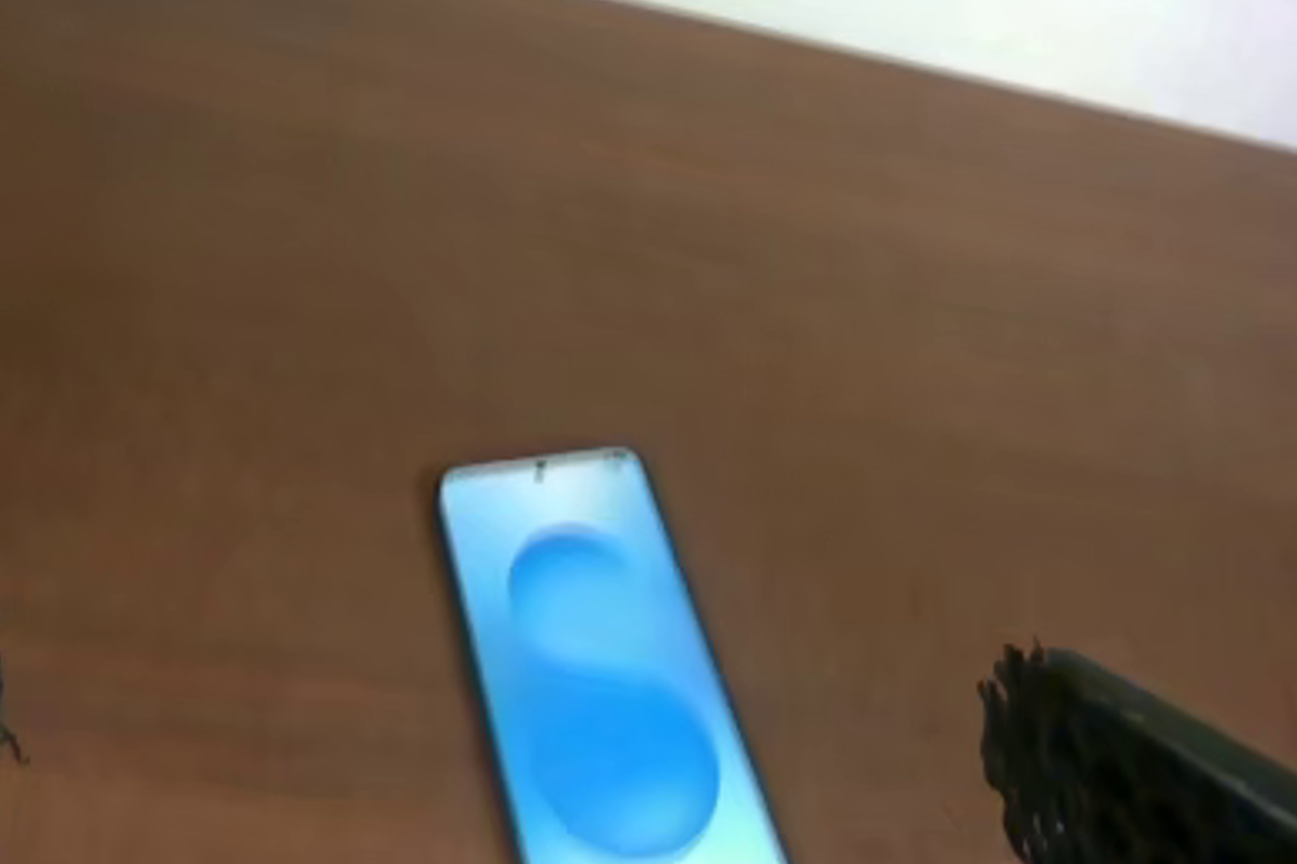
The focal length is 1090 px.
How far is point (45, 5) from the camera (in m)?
0.490
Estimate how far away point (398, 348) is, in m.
0.402
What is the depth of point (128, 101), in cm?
45.9
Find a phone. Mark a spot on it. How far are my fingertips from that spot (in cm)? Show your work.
Where the fingertips would meet: at (505, 700), depth ≈ 9.5 cm
Phone: at (635, 802), depth ≈ 30.7 cm
Forward = object depth − fingertip depth = 30.7 − 9.5 = 21.2 cm
Right of the fingertips ≈ 3.5 cm
Down from the fingertips ≈ 10.4 cm
Total distance = √(forward² + right² + down²) = √(21.2² + 3.5² + 10.4²) = 23.9 cm
